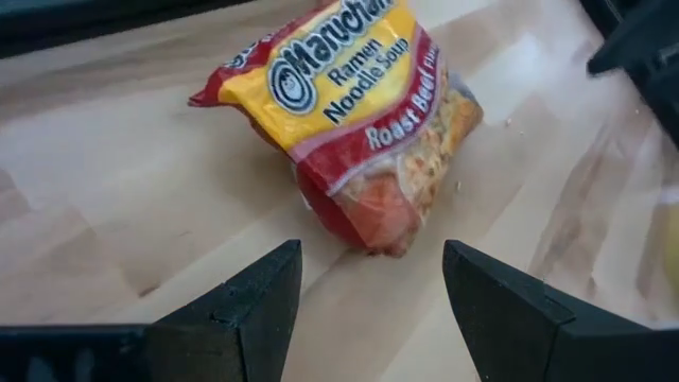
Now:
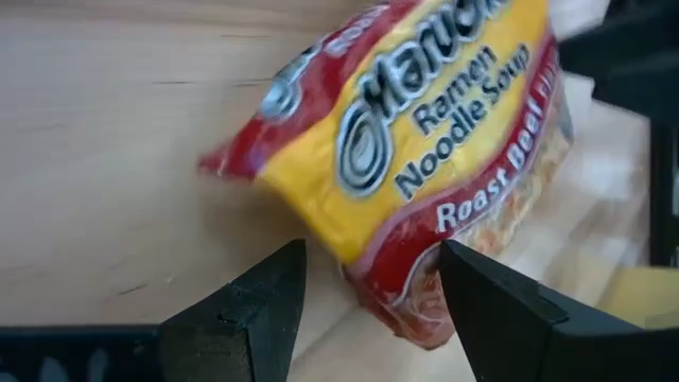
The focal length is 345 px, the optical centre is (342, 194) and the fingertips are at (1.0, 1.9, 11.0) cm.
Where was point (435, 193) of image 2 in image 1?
[358, 122]
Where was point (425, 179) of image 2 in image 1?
[348, 112]
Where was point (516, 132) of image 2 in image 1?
[414, 86]
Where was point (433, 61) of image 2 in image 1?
[334, 44]
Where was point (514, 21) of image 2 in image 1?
[389, 26]
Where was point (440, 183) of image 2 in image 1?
[361, 115]
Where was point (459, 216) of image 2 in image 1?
[382, 141]
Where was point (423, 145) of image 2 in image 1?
[340, 92]
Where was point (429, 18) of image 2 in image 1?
[325, 22]
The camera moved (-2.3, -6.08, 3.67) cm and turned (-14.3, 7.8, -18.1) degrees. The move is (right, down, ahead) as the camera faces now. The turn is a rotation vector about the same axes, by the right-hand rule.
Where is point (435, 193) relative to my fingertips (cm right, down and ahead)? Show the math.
In image 1: (358, 122)
Lens distortion: small
Corrected for the turn = (358, 122) rotated by (14.3, -7.8, 18.1) degrees = (349, 29)
Parallax in y = 29 − 193 = -164 px
Pixels from centre = 29 − 194 = -165 px
Depth = (focal length × move down − pixels from centre × move ahead) / parallax = (345 × (-6.08) − (-165) × 3.67) / (-164) = (-2097.6 − (-605.55)) / (-164) = -1492.05 / (-164) = 9.1 cm
Right of the camera = (x − centre x) × depth / focal length = (435 − 342) × 9.1 / 345 = 2.5 cm
Down from the camera = (y − centre y) × depth / focal length = (193 − 194) × 9.1 / 345 = 0.0 cm
Offset = (right, down, depth) − fingertips = (2.5, 0.0, 9.1) − (1.0, 1.9, 11.0) = (1.5, -1.9, -1.9) cm
Between the fingers? no
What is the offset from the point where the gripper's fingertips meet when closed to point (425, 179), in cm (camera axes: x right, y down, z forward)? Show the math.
In image 1: (348, 112)
Lens distortion: small
Corrected for the turn = (348, 112) rotated by (14.3, -7.8, 18.1) degrees = (342, 13)
Parallax in y = 13 − 179 = -166 px
Pixels from centre = 13 − 194 = -181 px
Depth = (focal length × move down − pixels from centre × move ahead) / parallax = (345 × (-6.08) − (-181) × 3.67) / (-166) = (-2097.6 − (-664.27)) / (-166) = -1433.33 / (-166) = 8.6 cm
Right of the camera = (x − centre x) × depth / focal length = (425 − 342) × 8.6 / 345 = 2.1 cm
Down from the camera = (y − centre y) × depth / focal length = (179 − 194) × 8.6 / 345 = -0.4 cm
Offset = (right, down, depth) − fingertips = (2.1, -0.4, 8.6) − (1.0, 1.9, 11.0) = (1.1, -2.3, -2.4) cm
Between the fingers? no
